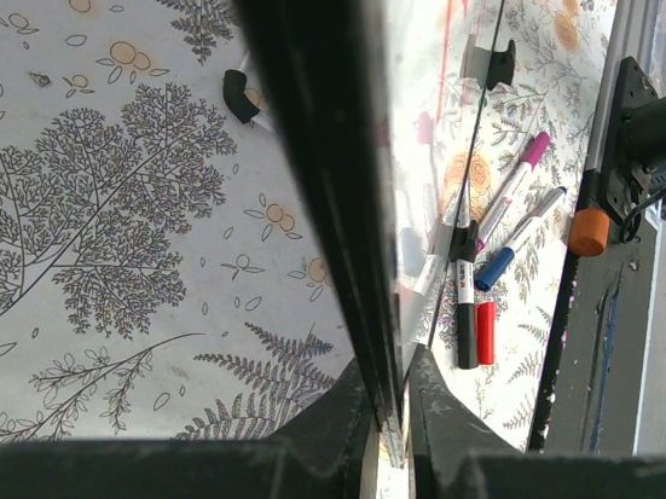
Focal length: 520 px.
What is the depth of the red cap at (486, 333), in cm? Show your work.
Actual size ≈ 4.0 cm
Edges: (486, 302), (486, 364)
Apparent size = 364 − 302 = 62 px
Distance from the camera = focal length × actual size ÷ apparent size = 520 × 4.0 ÷ 62 = 33.5 cm
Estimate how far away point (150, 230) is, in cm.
22.4
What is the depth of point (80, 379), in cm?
19.9
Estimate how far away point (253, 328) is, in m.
0.247
